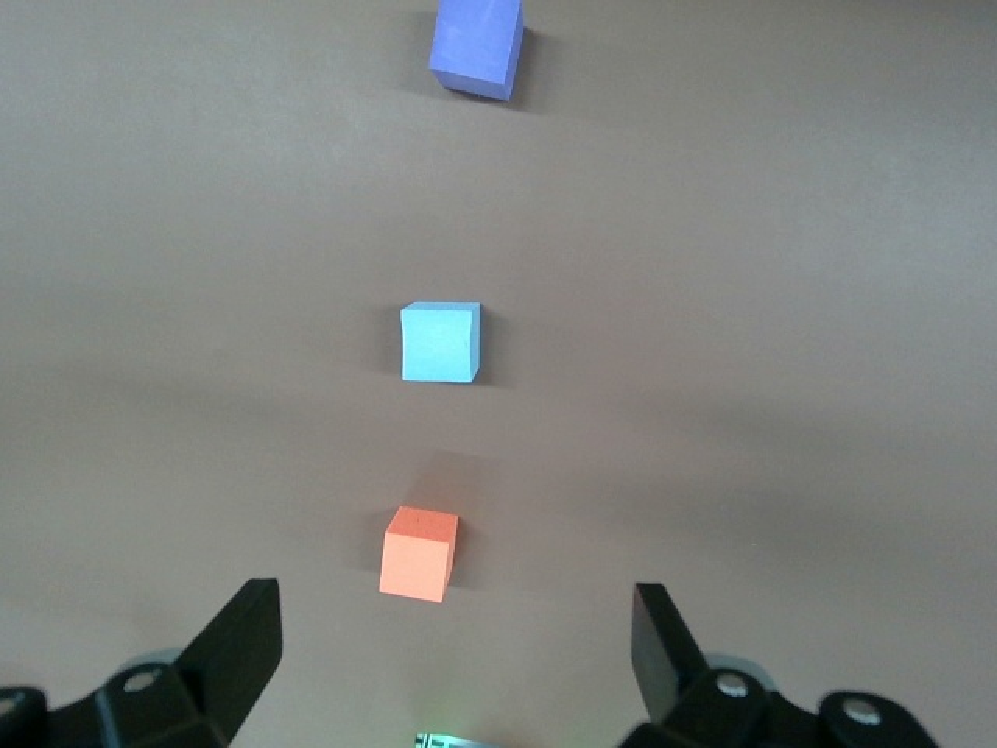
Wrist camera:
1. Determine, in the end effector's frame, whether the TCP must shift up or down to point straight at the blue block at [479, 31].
up
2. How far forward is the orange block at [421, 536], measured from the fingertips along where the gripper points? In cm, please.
38.1 cm
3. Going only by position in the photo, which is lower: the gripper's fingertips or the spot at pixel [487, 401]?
the gripper's fingertips
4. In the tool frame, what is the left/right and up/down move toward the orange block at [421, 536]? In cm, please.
left 6.1 cm, down 13.3 cm
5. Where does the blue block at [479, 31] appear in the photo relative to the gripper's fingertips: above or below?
above
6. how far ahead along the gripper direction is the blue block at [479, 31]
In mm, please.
320 mm
